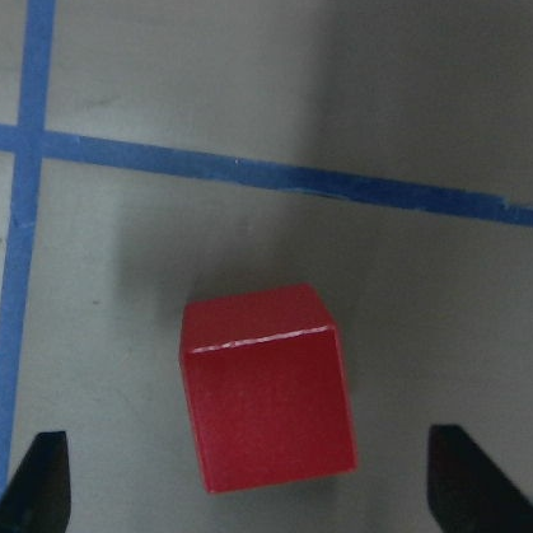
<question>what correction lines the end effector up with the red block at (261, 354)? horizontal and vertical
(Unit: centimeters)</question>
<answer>right: 0.6, up: 1.8</answer>
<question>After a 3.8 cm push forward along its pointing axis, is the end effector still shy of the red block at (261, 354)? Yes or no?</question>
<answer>no</answer>
